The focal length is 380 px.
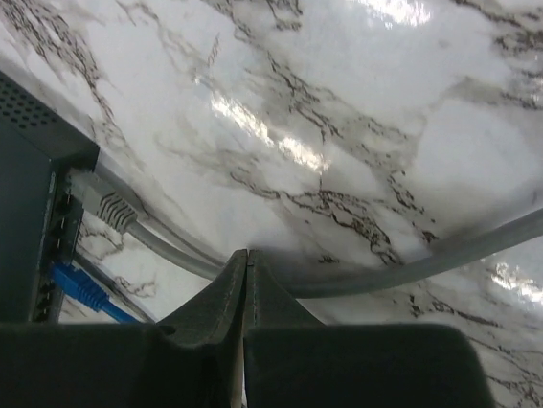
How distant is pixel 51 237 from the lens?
6.83 inches

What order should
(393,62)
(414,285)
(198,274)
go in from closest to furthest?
(393,62) < (414,285) < (198,274)

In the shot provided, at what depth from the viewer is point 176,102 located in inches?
5.60

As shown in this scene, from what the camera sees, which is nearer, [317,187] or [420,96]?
[420,96]

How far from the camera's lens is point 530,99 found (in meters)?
0.098

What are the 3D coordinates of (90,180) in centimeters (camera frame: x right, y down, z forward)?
(-7.8, -1.0, 16.1)

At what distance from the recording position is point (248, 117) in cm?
13.2

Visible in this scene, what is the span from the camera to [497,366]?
0.126 metres

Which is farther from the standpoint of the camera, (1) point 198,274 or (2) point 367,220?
(1) point 198,274

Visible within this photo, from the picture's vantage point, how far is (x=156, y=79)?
142mm

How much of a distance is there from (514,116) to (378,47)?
4.1cm

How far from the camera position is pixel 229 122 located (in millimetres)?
136

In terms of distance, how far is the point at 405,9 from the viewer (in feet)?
0.335

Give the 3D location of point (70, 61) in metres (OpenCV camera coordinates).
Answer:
(-0.085, -0.060, 0.157)

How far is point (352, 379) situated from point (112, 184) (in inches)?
6.45

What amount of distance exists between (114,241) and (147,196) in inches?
1.49

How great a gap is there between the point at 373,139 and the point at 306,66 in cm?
3.1

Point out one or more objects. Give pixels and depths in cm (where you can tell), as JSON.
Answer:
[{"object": "plug", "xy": [109, 205], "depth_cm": 15.9}, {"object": "switch", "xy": [3, 196], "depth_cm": 17.0}, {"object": "grey cable", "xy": [434, 258]}]
